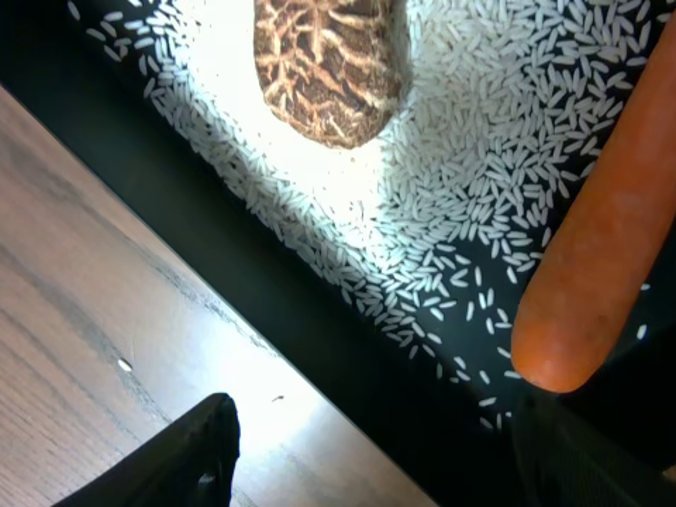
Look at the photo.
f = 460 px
1. What's the distance to the surface at <30, 68> from the camera position?
a) 14 cm b) 21 cm c) 9 cm d) 6 cm
a
2. depth from camera for the surface at <655, 54>
a) 12 cm b) 26 cm
a
3. depth of the surface at <414, 151>
a) 15 cm b) 30 cm
a
4. Camera distance of the surface at <648, 154>?
a) 6 cm b) 12 cm
b
5. Can you tell how far the surface at <617, 186> is from the camera?
a) 12 cm b) 6 cm
a
